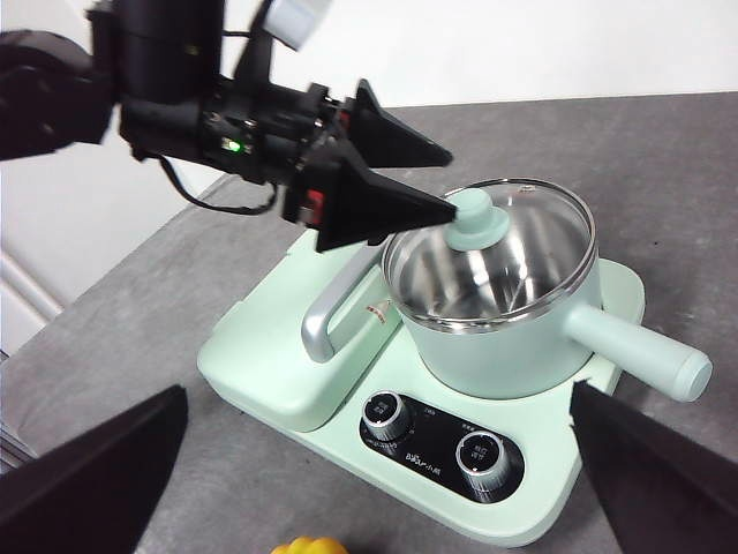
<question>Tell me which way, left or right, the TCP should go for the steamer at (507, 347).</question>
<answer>right</answer>
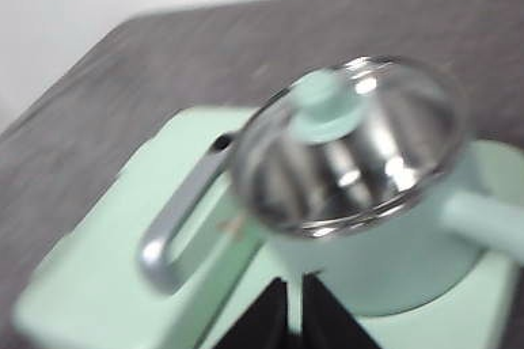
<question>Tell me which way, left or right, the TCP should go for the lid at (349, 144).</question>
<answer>right</answer>
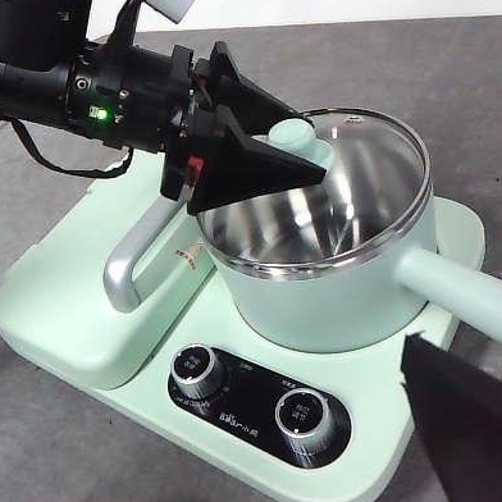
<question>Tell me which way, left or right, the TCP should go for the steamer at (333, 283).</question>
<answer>right</answer>
